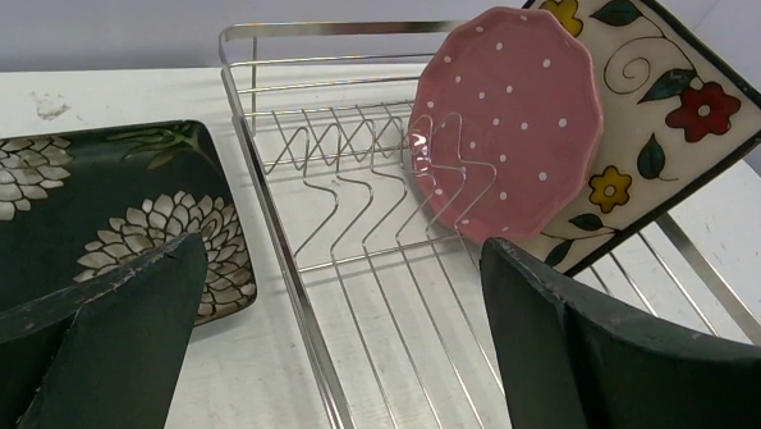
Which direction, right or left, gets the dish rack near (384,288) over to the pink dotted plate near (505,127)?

right

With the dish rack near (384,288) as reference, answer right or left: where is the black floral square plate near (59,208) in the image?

left

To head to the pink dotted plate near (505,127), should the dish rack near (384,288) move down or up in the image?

up

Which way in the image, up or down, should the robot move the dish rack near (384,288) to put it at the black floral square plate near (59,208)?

up

